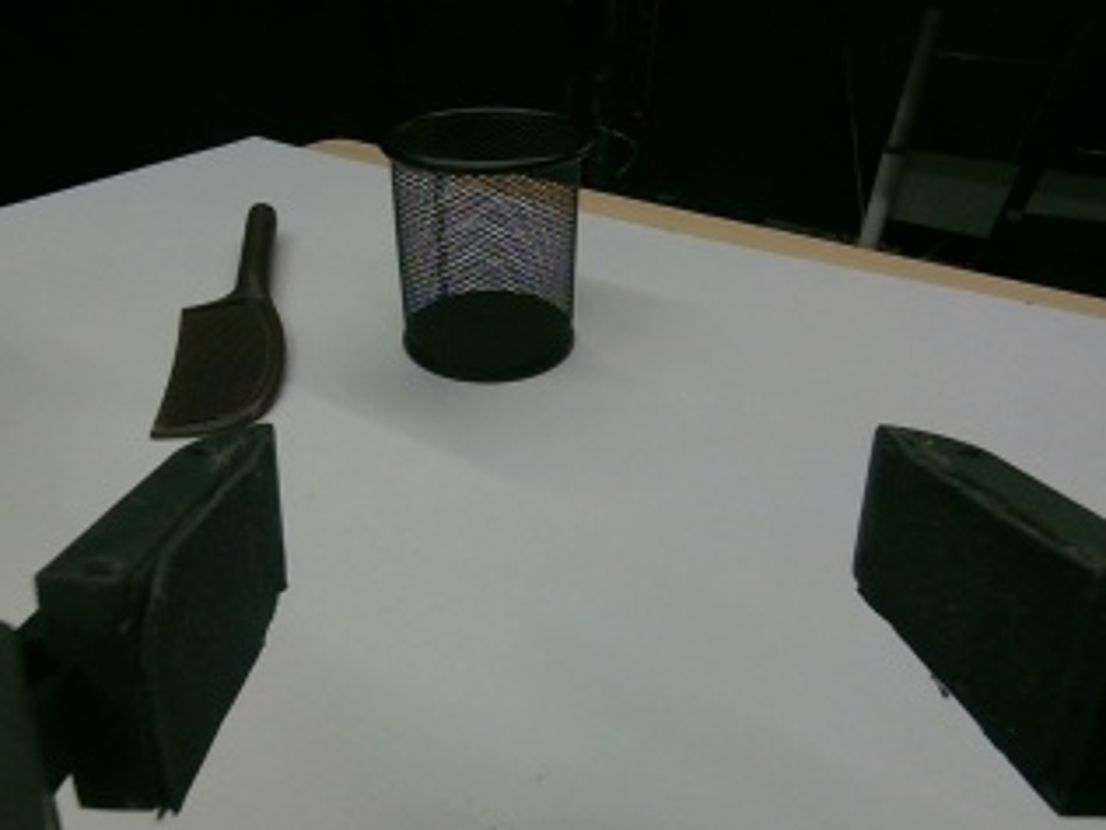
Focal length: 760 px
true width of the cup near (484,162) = 7.7 centimeters.
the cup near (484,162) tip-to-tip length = 12.7 centimeters.
